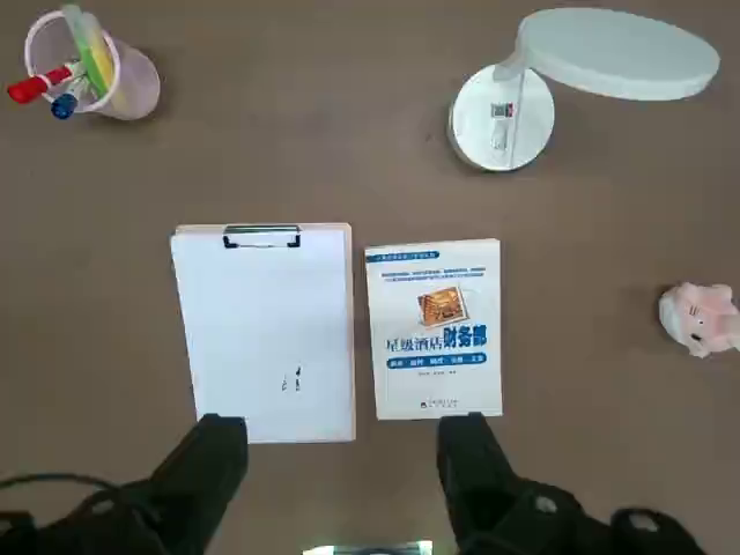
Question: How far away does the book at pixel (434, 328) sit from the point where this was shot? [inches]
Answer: approximately 23.0 inches

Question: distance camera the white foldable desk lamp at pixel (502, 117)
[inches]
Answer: approximately 20.2 inches

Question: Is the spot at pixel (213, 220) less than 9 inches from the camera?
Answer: no

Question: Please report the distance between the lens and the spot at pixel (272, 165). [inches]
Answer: approximately 21.6 inches

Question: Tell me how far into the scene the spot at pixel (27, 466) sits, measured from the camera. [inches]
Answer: approximately 25.3 inches

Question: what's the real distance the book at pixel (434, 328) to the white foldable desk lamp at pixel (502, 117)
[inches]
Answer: approximately 10.6 inches

